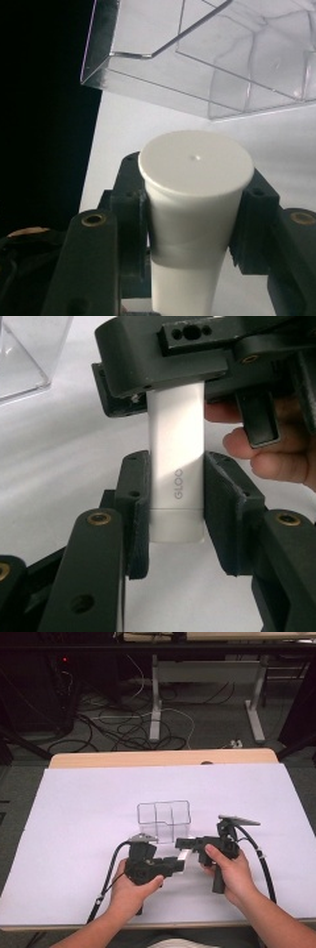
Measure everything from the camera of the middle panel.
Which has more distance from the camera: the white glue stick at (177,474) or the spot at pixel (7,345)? The spot at pixel (7,345) is the farther one.
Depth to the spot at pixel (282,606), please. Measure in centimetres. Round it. Maybe 7 cm.
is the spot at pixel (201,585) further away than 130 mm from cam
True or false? True.
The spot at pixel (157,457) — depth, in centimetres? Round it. Estimated at 10 cm.
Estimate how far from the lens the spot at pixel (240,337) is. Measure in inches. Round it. It's 4 in away.
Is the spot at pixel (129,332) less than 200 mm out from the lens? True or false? True.
